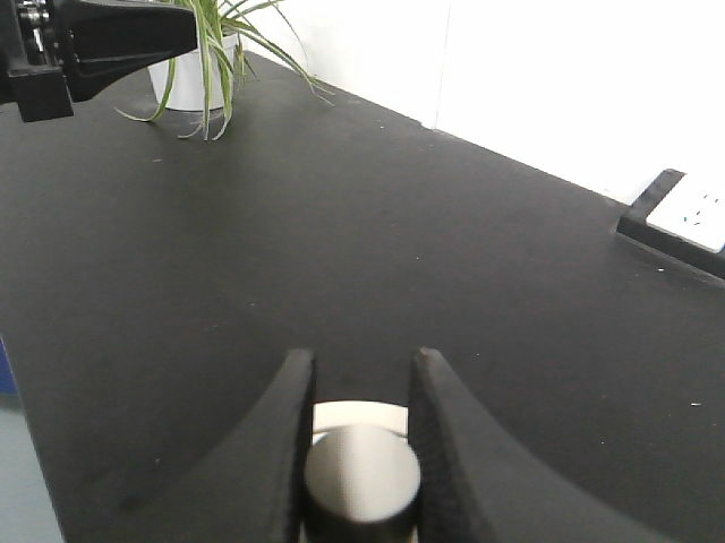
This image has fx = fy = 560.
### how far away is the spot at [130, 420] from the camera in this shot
Looks like 16.4 inches.

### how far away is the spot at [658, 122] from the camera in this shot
Looks like 28.2 inches.

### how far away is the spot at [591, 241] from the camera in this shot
Looks like 27.0 inches.

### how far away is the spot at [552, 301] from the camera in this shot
Looks like 22.5 inches.

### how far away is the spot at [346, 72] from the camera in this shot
Looks like 47.3 inches.

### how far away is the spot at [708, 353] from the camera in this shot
Looks like 20.1 inches.

